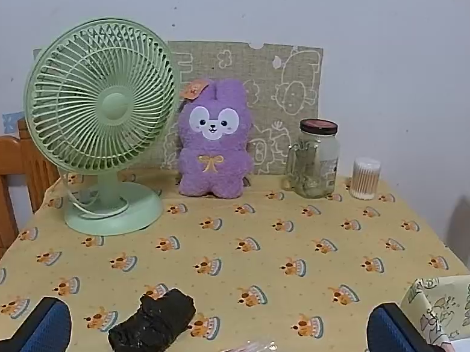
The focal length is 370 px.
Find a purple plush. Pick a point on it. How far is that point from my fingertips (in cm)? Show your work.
Where the fingertips would meet: pixel (217, 292), depth ≈ 13.1 cm
Purple plush: pixel (215, 162), depth ≈ 65.9 cm
Forward = object depth - fingertip depth = 65.9 - 13.1 = 52.8 cm
Right of the fingertips ≈ -0.4 cm
Down from the fingertips ≈ -9.4 cm
Total distance = sqrt(forward^2 + right^2 + down^2) = sqrt(52.8^2 + (-0.4)^2 + (-9.4)^2) = 53.6 cm
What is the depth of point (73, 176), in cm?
75.1
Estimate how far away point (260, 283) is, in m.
0.46
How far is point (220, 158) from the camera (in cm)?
65.9
